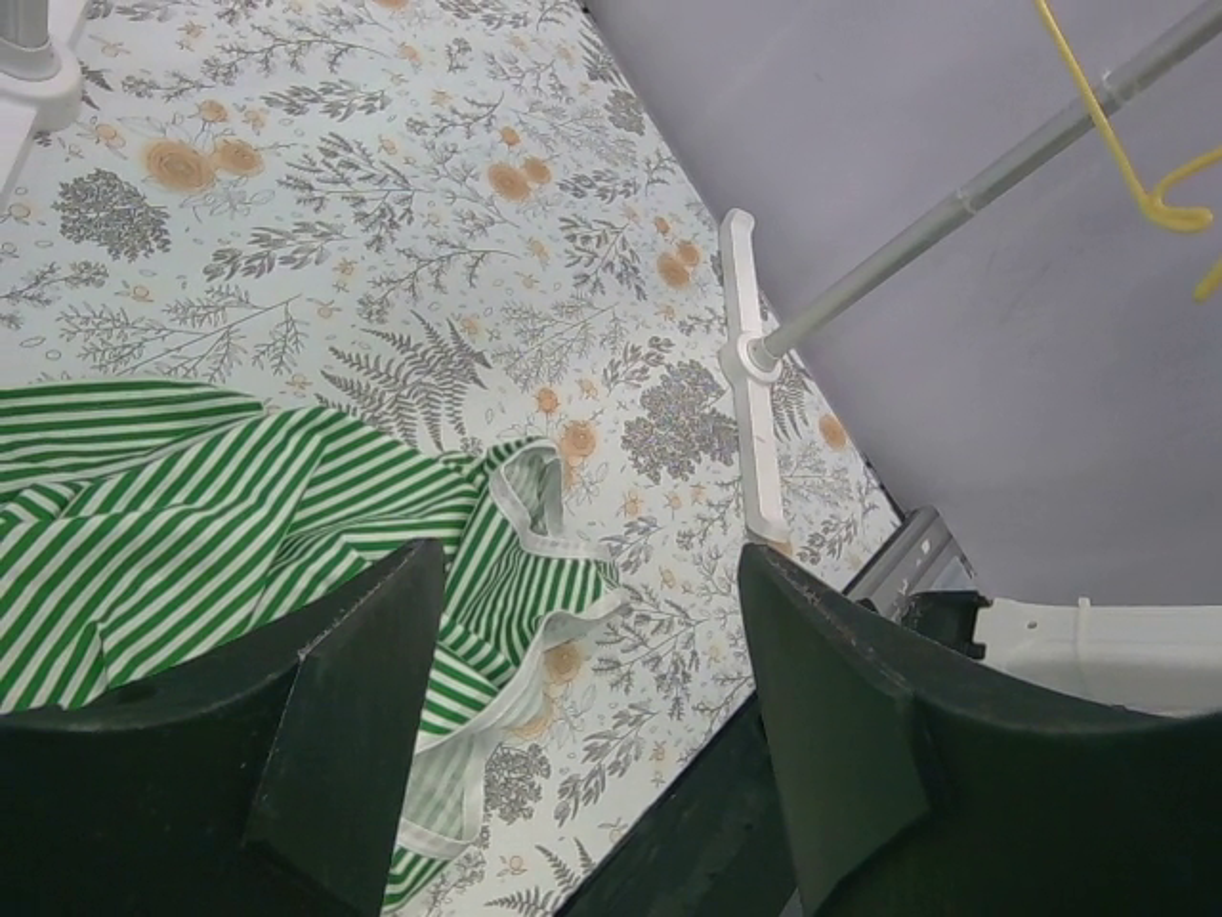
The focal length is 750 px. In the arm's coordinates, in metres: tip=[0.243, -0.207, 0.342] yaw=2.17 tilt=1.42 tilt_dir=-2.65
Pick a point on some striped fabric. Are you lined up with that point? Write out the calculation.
Striped fabric: pixel (176, 514)
Where the gripper would land if it went straight down: (238, 753)
Error right in the image ≈ -0.061 m
Error up in the image ≈ 0.091 m
Image right, in the arm's axes = (cos(yaw), sin(yaw)) = (cos(2.17), sin(2.17)) = (-0.564, 0.826)
Image up, in the arm's axes = (-sin(yaw), cos(yaw)) = (-0.826, -0.564)
Move = error right × image right + error up × image up = -0.061 × (-0.564, 0.826) + 0.091 × (-0.826, -0.564) = (-0.041, -0.102) m
New position = tip + move = (0.243, -0.207) + (-0.041, -0.102) = (0.202, -0.309) m
Length of the move = √((-0.041)² + (-0.102)²) = 0.110 m
Lined up (within 0.02 m)? 0.110 ≥ 0.02, so no
